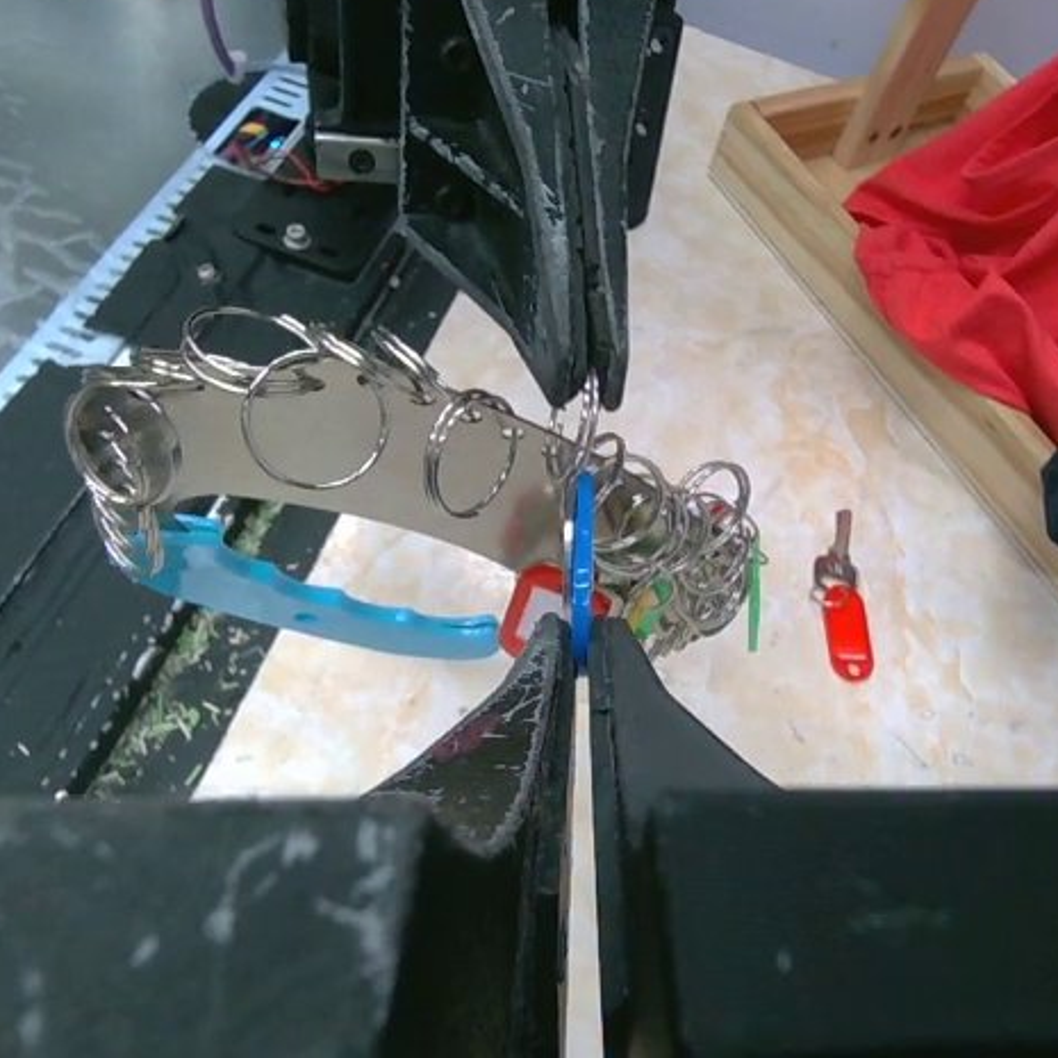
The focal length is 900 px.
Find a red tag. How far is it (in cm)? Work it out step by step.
Position in the image: (845, 613)
Edge pixels: (839, 584), (855, 681)
Size in pixels = √((855 − 839)² + (681 − 584)²) = 98 px
Real size ≈ 4.8 cm
Depth = focal length × real size ÷ size in pixels = 900 × 4.8 ÷ 98 = 44.1 cm
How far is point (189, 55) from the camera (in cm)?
54.1
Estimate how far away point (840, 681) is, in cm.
42.1
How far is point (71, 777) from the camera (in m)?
0.33
